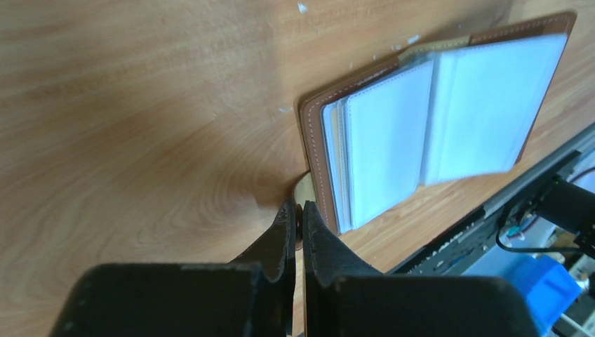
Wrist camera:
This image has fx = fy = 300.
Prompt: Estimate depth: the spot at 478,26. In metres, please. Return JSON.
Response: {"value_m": 0.178}

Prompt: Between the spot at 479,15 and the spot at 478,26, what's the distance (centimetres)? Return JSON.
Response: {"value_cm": 0.6}

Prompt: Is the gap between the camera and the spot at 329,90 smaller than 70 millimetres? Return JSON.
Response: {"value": false}

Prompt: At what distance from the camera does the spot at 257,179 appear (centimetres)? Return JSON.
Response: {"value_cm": 14.2}

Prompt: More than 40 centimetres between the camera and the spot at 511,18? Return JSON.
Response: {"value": false}

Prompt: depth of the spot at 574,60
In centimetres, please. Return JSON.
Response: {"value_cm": 28.6}

